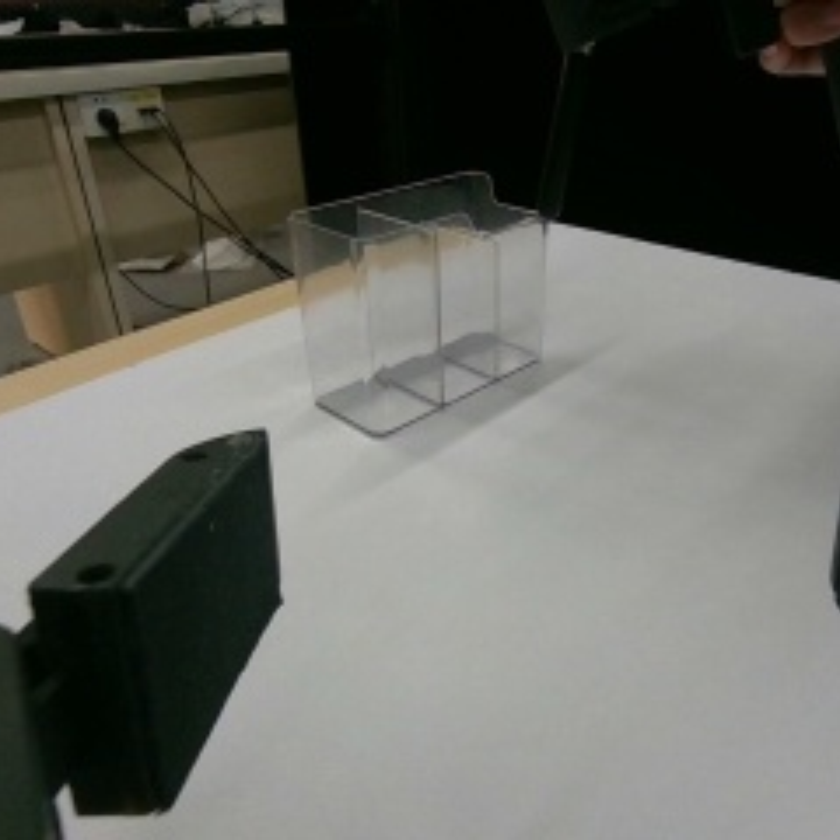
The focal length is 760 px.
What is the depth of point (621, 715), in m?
0.237
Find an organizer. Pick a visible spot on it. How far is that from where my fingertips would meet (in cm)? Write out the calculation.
Where the fingertips would meet: pixel (561, 469), depth ≈ 11.4 cm
Organizer: pixel (418, 257), depth ≈ 34.8 cm
Forward = object depth − fingertip depth = 34.8 − 11.4 = 23.4 cm
Right of the fingertips ≈ -4.5 cm
Down from the fingertips ≈ -8.2 cm
Total distance = √(forward² + right² + down²) = √(23.4² + (-4.5)² + (-8.2)²) = 25.2 cm
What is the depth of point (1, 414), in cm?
39.6
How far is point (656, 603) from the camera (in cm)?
27.9
